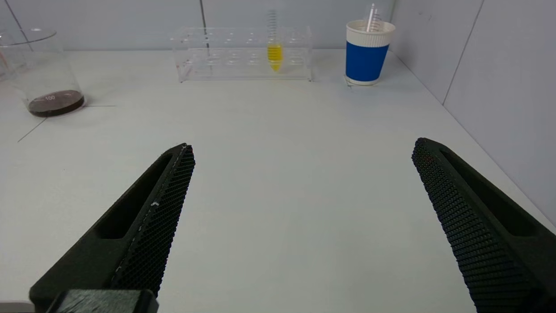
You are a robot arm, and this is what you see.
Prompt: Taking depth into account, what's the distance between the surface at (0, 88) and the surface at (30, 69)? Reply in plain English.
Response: Roughly 0.192m.

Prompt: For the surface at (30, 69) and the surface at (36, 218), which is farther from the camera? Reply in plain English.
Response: That's the surface at (30, 69).

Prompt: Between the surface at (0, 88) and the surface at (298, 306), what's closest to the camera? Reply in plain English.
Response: That's the surface at (298, 306).

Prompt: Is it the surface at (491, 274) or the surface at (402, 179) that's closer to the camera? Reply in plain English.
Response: The surface at (491, 274) is closer to the camera.

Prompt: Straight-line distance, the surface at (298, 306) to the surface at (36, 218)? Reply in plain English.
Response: Best guess: 0.258m.

